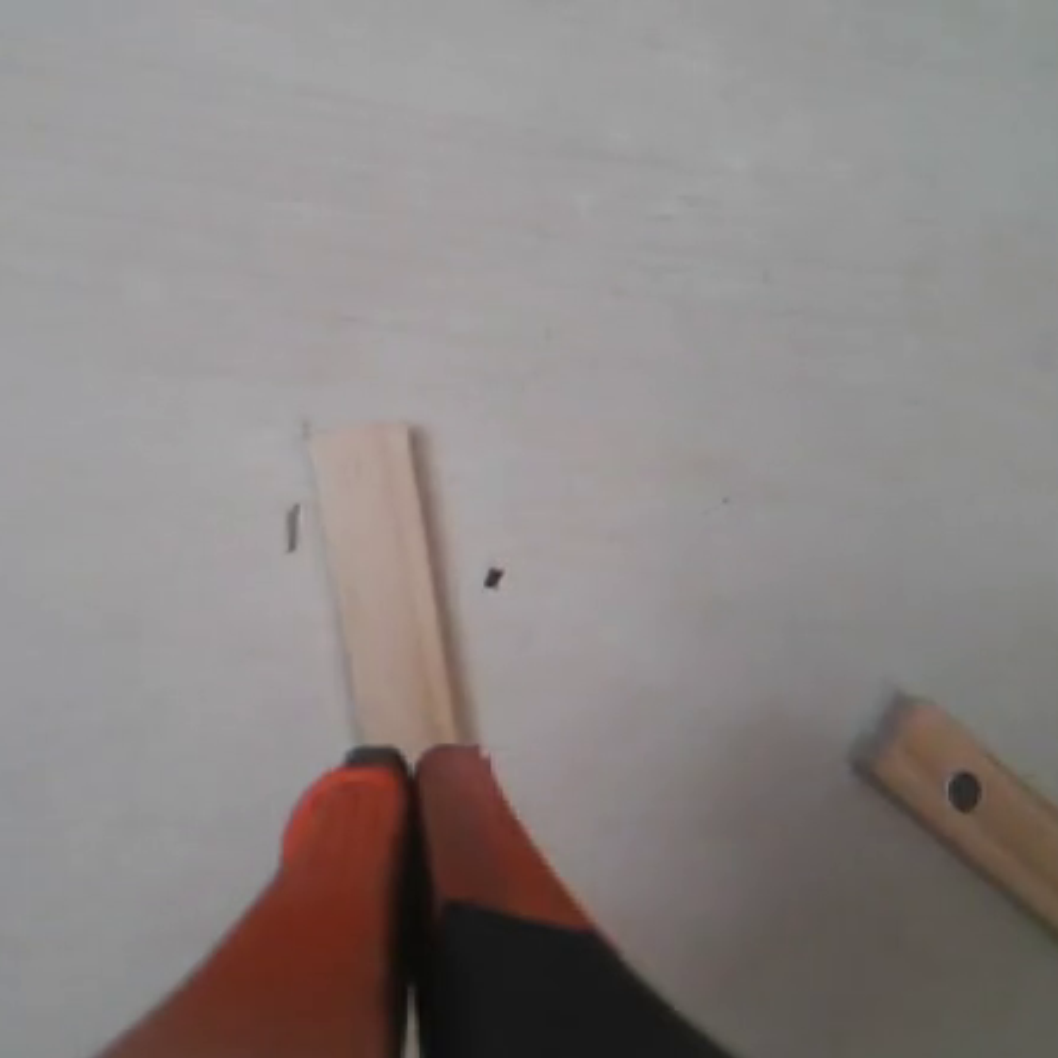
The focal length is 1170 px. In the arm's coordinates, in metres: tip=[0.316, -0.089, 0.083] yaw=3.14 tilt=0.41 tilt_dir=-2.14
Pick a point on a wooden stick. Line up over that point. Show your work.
Wooden stick: pixel (923, 761)
Spot straight below the gripper: (299, 693)
Error right in the image ≈ 0.120 m
Error up in the image ≈ -0.017 m
Image right, in the arm's axes = (cos(yaw), sin(yaw)) = (cos(3.14), sin(3.14)) = (-1.000, 0.002)
Image up, in the arm's axes = (-sin(yaw), cos(yaw)) = (-0.002, -1.000)
Move = error right * image right + error up * image up = 0.120 * (-1.000, 0.002) + (-0.017) * (-0.002, -1.000) = (-0.120, 0.017) m
New position = tip + move = (0.316, -0.089) + (-0.120, 0.017) = (0.196, -0.072) m
Distance to move = sqrt((-0.120)^2 + 0.017^2) = 0.121 m
Lined up before the move (within 0.02 m)? 0.121 >= 0.02, so no
